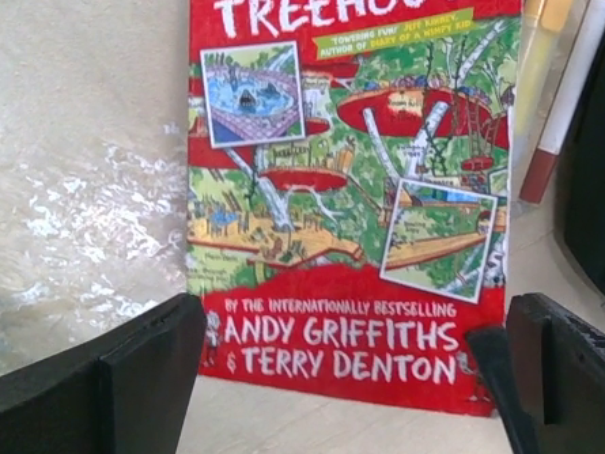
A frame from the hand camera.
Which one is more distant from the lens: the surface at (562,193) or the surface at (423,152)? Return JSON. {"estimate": "surface at (562,193)"}
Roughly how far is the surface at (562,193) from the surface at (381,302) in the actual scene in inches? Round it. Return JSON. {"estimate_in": 7}
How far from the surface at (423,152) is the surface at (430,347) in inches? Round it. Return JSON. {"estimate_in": 3}
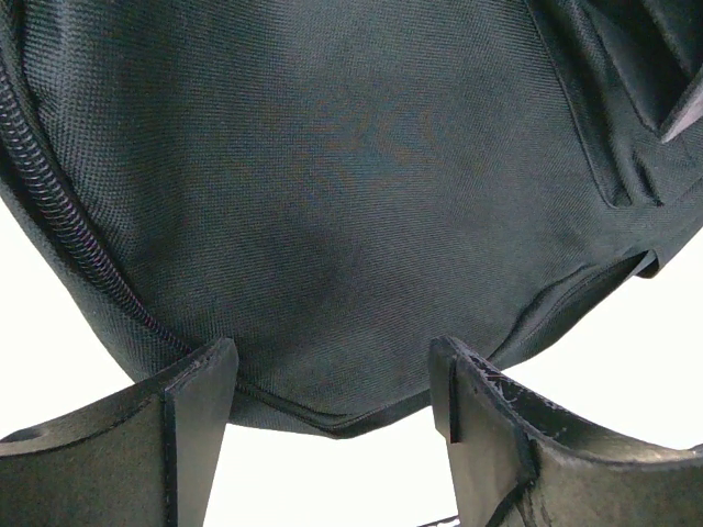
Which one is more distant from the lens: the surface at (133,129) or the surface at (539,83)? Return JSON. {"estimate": "surface at (539,83)"}
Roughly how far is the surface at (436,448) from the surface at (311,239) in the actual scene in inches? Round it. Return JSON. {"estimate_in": 7}
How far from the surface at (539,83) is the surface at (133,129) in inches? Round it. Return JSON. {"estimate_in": 6}
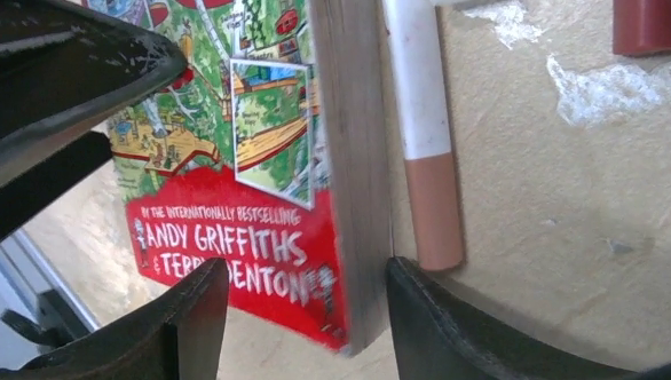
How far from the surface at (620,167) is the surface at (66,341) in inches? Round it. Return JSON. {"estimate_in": 13}
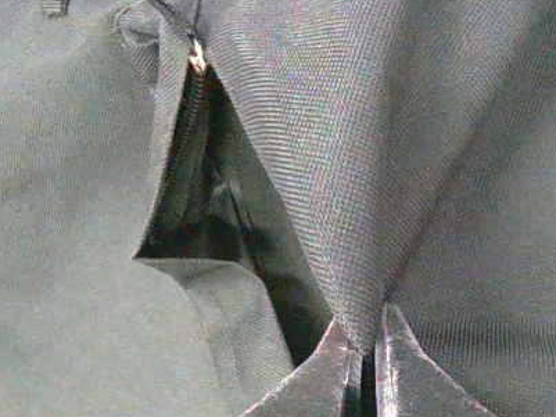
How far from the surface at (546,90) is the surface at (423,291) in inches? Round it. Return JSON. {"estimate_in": 3}
